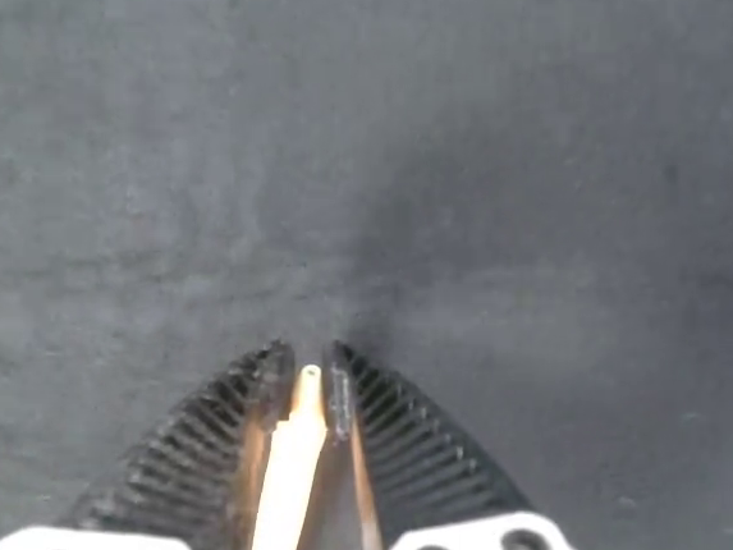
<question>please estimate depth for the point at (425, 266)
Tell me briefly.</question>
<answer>About 13.6 cm.</answer>
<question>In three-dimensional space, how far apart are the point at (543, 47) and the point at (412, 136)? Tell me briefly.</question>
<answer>3.1 cm</answer>
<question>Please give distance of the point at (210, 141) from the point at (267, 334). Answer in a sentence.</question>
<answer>It comes to 4.9 cm.</answer>
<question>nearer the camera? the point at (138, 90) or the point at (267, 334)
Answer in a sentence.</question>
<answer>The point at (138, 90) is closer to the camera.</answer>
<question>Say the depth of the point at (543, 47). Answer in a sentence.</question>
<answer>The depth is 11.8 cm.</answer>
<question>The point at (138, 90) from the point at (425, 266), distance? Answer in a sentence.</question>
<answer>It comes to 7.3 cm.</answer>
